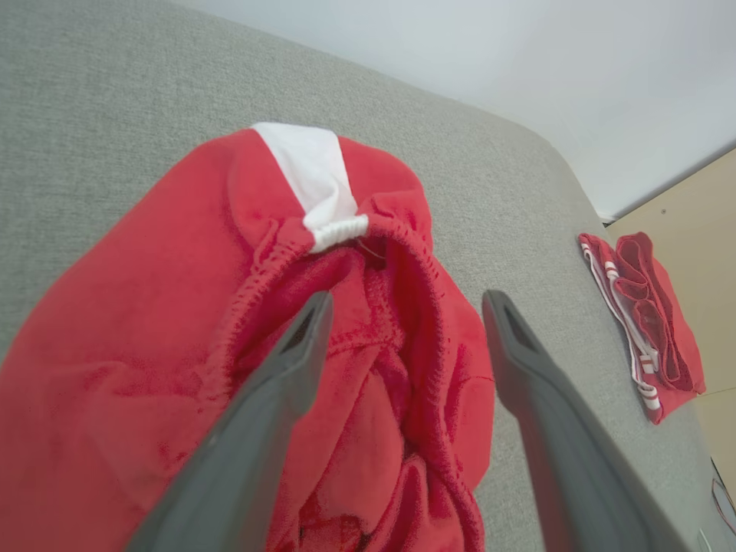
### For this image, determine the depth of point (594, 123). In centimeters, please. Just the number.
71.3

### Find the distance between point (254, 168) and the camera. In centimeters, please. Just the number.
14.6

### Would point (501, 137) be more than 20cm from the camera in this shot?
yes

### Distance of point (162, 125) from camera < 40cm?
yes

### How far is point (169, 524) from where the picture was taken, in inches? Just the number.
2.1

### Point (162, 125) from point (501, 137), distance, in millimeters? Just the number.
347

